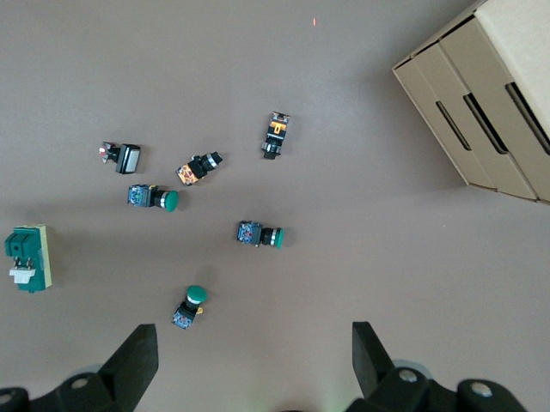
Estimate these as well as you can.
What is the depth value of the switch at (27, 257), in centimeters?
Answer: 59cm
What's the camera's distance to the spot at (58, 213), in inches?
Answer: 24in
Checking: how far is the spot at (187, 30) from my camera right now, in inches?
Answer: 21in
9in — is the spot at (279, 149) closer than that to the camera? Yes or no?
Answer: no
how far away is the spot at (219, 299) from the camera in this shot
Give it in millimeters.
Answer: 636mm
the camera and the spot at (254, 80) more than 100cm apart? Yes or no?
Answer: no
